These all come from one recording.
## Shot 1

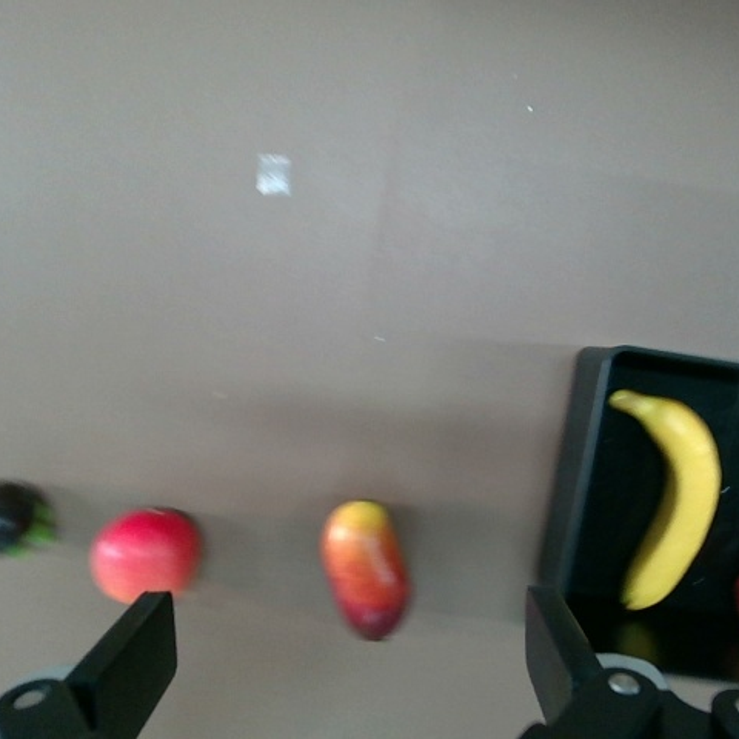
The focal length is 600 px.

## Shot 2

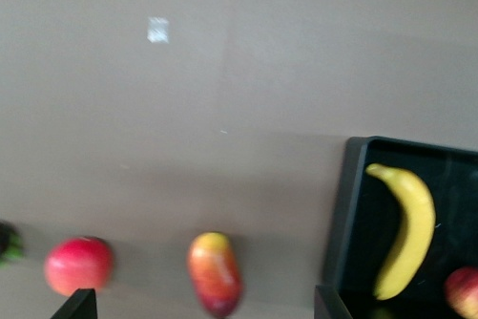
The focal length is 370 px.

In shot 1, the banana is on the right.
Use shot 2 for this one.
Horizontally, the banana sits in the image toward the right.
